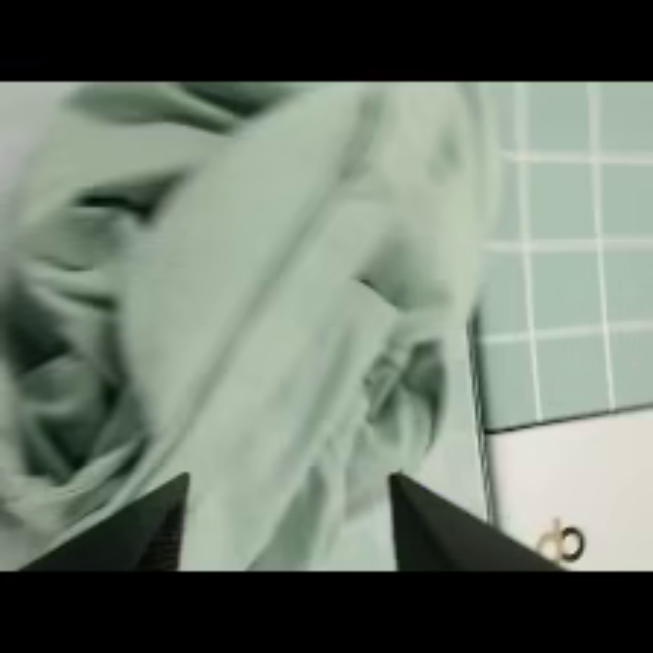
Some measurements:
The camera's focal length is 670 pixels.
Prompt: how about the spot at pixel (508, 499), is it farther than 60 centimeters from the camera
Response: Nope

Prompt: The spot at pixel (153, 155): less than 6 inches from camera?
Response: Nope

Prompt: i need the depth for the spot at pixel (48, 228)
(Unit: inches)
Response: 11.2

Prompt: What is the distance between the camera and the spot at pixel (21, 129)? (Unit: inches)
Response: 11.6

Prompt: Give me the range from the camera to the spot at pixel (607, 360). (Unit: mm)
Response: 398

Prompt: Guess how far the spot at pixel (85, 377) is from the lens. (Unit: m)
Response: 0.278

